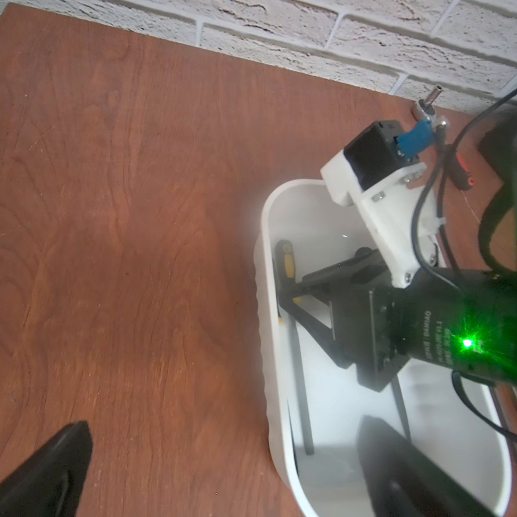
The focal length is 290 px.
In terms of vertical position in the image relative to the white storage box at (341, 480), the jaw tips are further up.
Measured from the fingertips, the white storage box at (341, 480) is 200mm away.
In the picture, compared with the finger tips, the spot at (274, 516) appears lower.
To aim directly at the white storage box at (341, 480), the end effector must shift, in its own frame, down.
